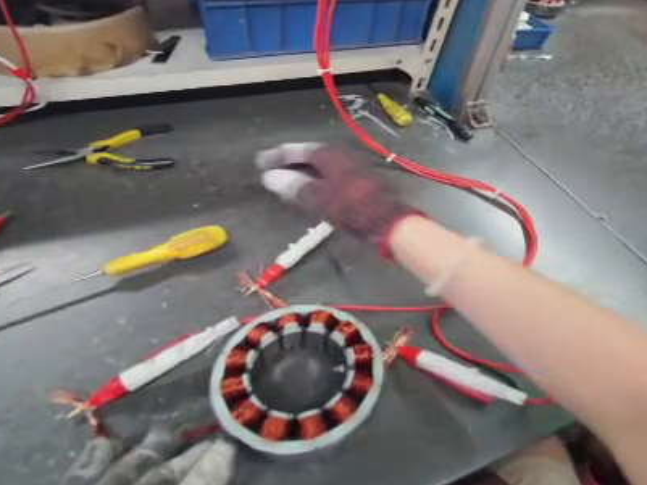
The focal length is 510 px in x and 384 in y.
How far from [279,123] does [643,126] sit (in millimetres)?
599

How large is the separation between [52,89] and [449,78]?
0.524 metres

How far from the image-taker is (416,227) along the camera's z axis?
386 mm

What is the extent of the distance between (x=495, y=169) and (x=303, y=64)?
1.027 feet

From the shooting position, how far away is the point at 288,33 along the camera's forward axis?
2.095 feet

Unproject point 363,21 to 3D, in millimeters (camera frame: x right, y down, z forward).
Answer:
(50, -409, 648)

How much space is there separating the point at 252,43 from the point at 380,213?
0.427 metres

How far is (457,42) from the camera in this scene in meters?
0.647

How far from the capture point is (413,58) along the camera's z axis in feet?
2.299

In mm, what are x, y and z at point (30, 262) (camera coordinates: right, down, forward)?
(-274, 16, 570)

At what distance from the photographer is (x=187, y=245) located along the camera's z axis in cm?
54.2

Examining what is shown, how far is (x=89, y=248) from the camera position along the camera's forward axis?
57.5cm

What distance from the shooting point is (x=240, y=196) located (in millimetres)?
624

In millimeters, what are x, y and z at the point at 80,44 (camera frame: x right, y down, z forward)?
(-291, -304, 587)

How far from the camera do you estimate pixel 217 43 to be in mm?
640

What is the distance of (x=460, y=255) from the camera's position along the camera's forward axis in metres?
0.370
